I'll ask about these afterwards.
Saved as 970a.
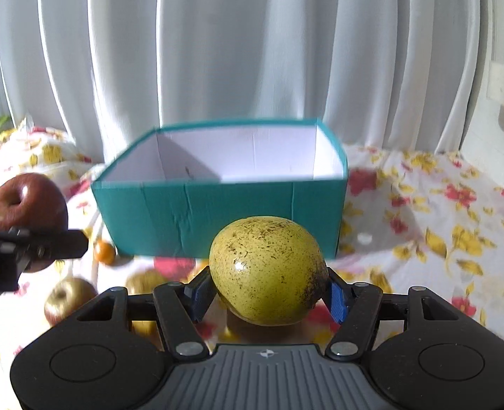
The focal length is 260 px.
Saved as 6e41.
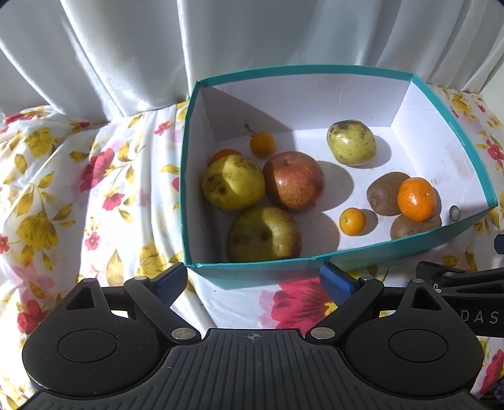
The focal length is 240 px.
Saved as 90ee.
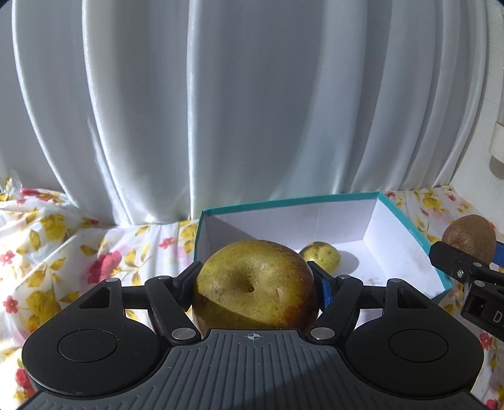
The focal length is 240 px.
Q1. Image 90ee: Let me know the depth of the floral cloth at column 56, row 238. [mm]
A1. 322 mm.

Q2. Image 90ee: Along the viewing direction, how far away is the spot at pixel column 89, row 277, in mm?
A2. 341 mm.

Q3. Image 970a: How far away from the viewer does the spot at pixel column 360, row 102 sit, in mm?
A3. 480 mm.

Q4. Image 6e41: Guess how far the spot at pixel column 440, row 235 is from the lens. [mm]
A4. 154 mm.

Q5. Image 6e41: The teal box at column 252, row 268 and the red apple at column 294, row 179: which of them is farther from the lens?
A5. The red apple.

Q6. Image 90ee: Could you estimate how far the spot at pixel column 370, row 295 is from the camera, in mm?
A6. 85 mm.

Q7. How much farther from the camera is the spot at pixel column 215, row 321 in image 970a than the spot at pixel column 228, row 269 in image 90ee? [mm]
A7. 132 mm.

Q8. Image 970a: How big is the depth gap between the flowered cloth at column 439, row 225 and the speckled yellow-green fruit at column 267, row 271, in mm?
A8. 212 mm.

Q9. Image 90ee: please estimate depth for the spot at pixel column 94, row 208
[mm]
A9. 429 mm.

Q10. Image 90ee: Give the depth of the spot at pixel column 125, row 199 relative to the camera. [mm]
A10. 404 mm.

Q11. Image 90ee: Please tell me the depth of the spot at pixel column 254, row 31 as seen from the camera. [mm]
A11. 271 mm.

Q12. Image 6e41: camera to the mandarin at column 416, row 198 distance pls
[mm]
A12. 189 mm.

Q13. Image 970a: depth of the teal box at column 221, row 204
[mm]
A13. 250 mm.

